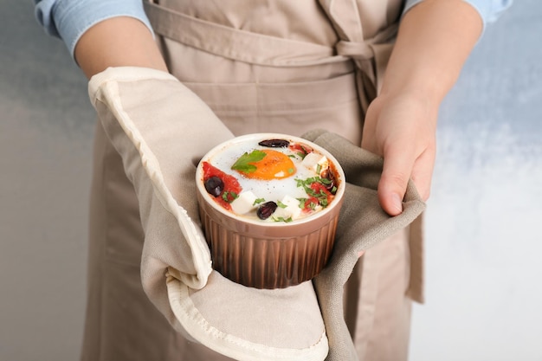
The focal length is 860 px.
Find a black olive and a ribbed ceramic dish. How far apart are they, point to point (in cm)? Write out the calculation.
Black olive: at (274, 143), depth ≈ 58.0 cm
Ribbed ceramic dish: at (268, 239), depth ≈ 53.1 cm
Gap in the image plane ≈ 6.1 cm
Depth gap = 58.0 − 53.1 = 4.9 cm
Straight-line distance = √(gap in the image plane² + depth gap²) = √(6.1² + 4.9²) = 7.8 cm
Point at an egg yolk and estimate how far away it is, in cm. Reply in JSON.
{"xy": [272, 166], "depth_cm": 55.1}
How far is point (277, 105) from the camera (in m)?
0.678
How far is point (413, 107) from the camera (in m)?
0.619
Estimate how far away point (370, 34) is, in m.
0.704
